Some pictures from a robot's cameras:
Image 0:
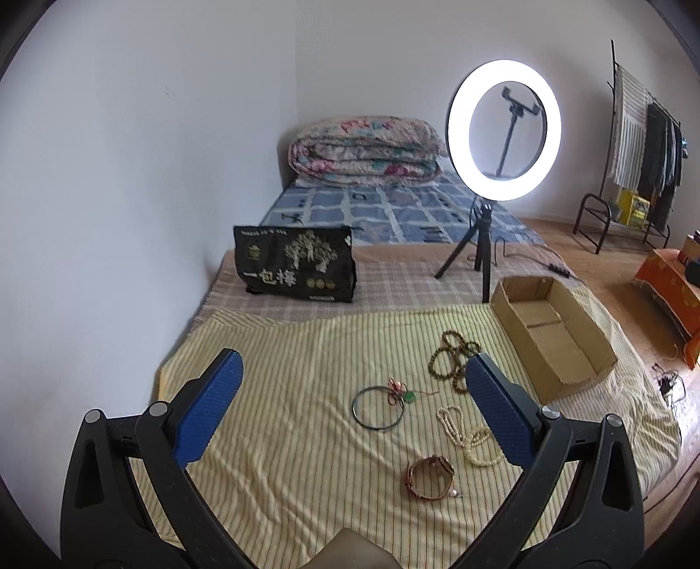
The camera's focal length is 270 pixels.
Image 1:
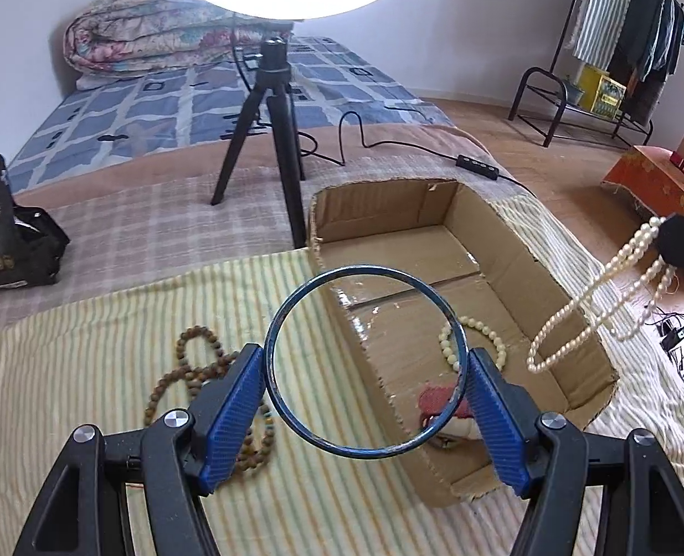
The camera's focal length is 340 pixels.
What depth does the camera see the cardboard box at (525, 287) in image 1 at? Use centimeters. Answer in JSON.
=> {"value_cm": 27.8}
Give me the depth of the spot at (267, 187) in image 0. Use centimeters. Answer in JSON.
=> {"value_cm": 99.5}
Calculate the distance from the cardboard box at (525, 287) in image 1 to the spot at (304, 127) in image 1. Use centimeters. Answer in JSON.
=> {"value_cm": 44.5}
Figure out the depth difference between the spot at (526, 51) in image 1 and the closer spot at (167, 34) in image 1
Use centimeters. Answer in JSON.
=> {"value_cm": 83.6}
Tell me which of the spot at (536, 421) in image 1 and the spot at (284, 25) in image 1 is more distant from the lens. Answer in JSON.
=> {"value": "spot at (284, 25) in image 1"}
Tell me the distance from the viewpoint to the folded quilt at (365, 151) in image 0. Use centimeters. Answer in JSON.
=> {"value_cm": 113.6}
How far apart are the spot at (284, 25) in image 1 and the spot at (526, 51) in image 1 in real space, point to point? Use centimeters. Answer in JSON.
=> {"value_cm": 214.4}
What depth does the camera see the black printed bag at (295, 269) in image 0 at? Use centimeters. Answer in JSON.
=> {"value_cm": 49.8}
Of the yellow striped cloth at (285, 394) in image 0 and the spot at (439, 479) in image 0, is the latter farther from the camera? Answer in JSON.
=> {"value": false}
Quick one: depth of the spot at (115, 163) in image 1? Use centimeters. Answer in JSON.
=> {"value_cm": 42.7}
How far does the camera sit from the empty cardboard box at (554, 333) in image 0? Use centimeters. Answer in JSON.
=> {"value_cm": 41.2}
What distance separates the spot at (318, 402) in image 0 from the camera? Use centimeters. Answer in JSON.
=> {"value_cm": 34.2}
